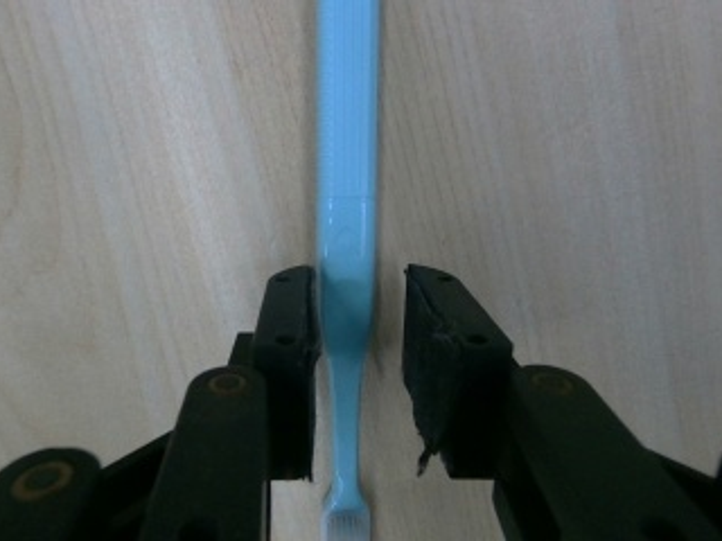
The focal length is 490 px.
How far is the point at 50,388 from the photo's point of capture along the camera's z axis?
120 mm

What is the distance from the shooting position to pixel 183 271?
116 mm

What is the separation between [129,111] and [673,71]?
4.83 inches

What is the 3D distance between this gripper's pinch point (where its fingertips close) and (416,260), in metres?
0.017

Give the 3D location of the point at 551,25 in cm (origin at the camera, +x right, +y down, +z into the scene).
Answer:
(4.2, -5.4, 11.1)

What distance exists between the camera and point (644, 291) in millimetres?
123

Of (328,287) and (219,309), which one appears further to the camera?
(219,309)

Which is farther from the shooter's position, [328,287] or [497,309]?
[497,309]

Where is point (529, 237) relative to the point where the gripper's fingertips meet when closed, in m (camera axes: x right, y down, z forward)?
(0.039, -0.015, 0.005)

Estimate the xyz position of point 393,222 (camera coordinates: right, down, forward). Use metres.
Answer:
(0.007, -0.011, 0.117)

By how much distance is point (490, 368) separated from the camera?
0.235 feet

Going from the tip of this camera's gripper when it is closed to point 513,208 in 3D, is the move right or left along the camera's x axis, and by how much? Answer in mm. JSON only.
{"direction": "right", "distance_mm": 35}

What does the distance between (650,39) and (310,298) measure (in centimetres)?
9.4

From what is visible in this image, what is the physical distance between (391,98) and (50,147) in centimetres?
8.0

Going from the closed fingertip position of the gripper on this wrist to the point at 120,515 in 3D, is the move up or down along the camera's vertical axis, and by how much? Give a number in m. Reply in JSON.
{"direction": "down", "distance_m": 0.023}

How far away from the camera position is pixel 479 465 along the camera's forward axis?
77mm

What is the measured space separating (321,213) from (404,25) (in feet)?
0.148

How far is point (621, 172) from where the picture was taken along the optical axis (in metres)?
0.117

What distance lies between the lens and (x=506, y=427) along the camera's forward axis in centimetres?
6.9

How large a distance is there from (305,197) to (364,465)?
7.0 centimetres

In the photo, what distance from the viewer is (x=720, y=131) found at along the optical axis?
0.117 metres

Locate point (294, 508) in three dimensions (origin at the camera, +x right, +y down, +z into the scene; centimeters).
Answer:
(-1.7, 6.0, 12.2)

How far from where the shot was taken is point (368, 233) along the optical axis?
0.110m
